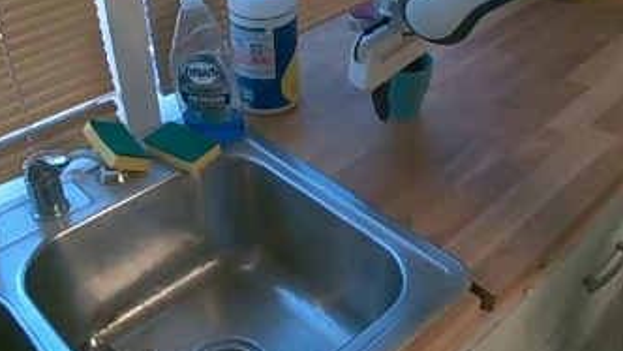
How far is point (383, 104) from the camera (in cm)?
111.1
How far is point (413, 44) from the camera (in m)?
1.083
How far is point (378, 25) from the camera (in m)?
1.020
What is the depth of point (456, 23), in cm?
87.2
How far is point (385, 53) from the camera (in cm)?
104.2
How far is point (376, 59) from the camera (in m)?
1.025
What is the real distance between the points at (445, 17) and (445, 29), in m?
0.015
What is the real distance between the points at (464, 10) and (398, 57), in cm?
22.1
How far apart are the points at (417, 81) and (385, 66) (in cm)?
12.8
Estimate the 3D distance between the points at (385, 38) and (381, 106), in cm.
13.4
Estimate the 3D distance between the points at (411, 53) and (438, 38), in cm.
19.9
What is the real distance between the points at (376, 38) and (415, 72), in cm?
15.8
